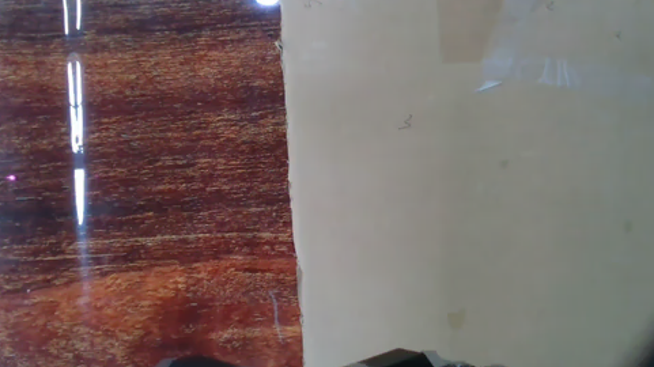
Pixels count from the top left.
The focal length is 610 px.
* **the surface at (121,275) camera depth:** 41.2 centimeters
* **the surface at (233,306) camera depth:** 41.4 centimeters
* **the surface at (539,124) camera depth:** 41.9 centimeters
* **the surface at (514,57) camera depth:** 41.9 centimeters
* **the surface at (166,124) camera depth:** 41.5 centimeters
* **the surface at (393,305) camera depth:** 41.5 centimeters
